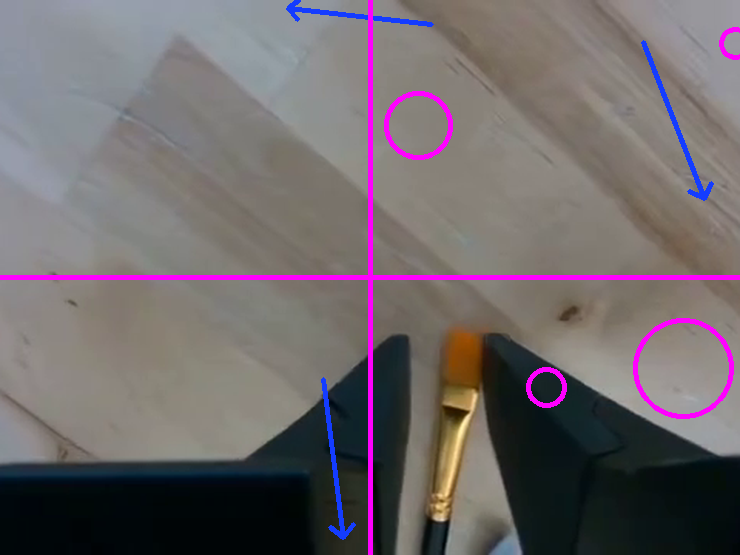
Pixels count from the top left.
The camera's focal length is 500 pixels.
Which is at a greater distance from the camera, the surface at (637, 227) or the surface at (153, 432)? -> The surface at (153, 432) is further away.
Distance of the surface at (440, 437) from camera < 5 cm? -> No.
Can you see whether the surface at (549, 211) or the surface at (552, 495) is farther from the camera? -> The surface at (549, 211) is deeper.
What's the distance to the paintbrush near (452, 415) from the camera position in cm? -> 10.9 cm from the camera.
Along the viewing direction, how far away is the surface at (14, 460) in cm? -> 12.3 cm, roughly.
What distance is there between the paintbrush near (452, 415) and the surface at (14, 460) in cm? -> They're about 10.3 cm apart.
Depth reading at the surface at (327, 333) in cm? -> I'd say 10.8 cm.
